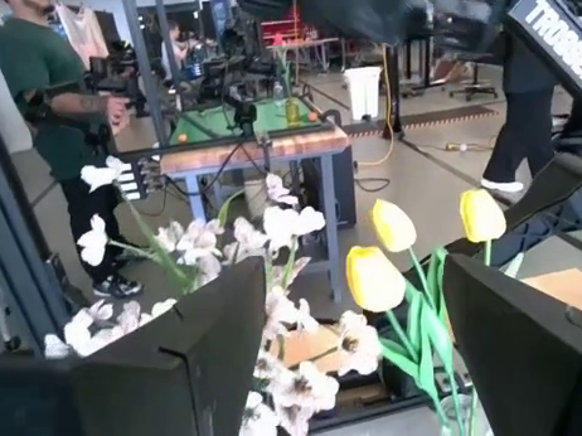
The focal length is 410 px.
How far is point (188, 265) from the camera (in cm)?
30.4
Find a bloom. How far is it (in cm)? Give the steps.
Position in the image: (376, 280)
Opposite edges: (364, 247), (385, 310)
Apparent size = sqrt((385 - 364)^2 + (310 - 247)^2) = 66 px
True size ≈ 4.2 cm
Distance from the camera = focal length * true size / apparent size = 410 * 4.2 / 66 = 26.1 cm
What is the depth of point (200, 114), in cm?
203.9
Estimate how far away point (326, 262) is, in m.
2.007
